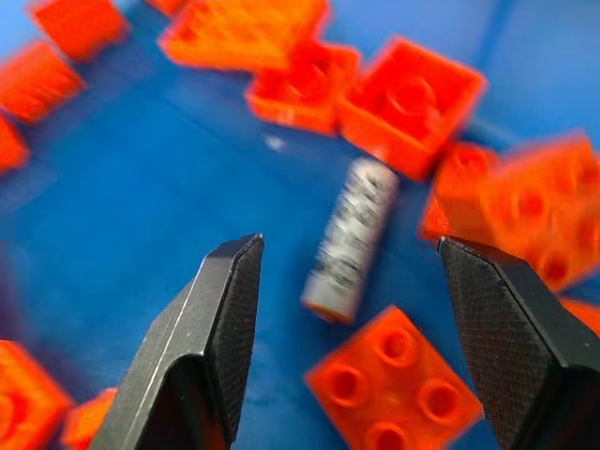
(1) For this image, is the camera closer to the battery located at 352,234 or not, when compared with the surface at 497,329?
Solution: no
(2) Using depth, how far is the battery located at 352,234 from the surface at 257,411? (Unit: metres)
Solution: about 0.059 metres
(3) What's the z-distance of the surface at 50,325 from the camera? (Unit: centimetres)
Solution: about 12.9 centimetres
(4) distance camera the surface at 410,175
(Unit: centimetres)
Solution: about 13.1 centimetres
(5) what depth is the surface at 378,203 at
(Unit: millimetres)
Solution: about 122 millimetres
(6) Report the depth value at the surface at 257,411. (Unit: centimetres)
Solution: about 10.4 centimetres
